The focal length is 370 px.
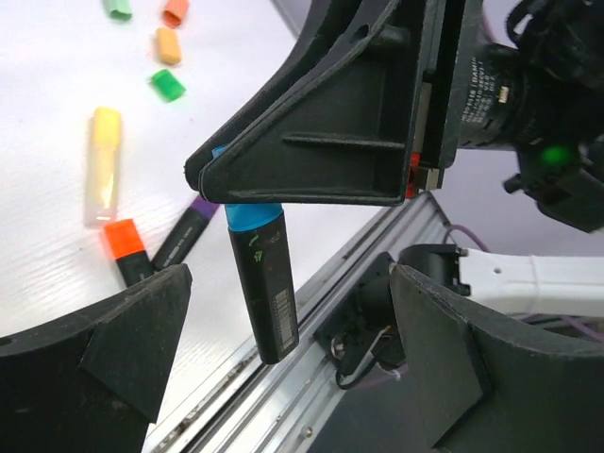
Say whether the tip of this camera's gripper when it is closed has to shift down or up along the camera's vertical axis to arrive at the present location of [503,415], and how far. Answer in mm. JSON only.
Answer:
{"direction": "down", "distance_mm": 18}

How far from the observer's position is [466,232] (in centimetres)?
67.8

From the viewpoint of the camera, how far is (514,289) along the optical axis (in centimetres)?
36.3

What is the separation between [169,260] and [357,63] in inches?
10.67

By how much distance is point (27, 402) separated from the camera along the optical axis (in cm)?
6.4

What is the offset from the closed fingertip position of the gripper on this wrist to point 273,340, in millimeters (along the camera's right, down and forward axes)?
(-9, 34, 22)

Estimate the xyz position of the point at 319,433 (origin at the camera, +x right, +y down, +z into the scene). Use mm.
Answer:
(16, 219, 399)

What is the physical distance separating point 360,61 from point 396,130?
3.0 centimetres

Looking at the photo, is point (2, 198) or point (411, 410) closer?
point (2, 198)

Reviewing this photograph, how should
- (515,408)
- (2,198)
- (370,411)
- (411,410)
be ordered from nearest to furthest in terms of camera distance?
(515,408), (2,198), (370,411), (411,410)

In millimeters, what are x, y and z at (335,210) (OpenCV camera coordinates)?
(45, -30, 540)

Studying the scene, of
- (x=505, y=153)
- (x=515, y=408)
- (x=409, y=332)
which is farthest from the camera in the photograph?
(x=505, y=153)

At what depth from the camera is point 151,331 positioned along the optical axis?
113mm

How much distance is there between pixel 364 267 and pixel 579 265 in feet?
0.829

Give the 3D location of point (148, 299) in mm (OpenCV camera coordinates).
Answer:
(-48, 21, 112)

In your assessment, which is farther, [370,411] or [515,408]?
[370,411]

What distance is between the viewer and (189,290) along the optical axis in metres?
0.153

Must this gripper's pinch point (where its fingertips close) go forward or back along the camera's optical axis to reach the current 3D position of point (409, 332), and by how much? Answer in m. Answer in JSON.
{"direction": "back", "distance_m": 0.022}

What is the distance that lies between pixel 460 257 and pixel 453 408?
1.074 ft

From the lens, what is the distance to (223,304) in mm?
381

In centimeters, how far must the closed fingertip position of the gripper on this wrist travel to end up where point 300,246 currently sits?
32.6

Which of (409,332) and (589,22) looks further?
(589,22)

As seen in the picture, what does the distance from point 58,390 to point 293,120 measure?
107 mm

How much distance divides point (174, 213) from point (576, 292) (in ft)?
1.318

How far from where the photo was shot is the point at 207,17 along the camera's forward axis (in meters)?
0.508

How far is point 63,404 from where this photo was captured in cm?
7.3

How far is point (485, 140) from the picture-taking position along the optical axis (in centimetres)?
19.8
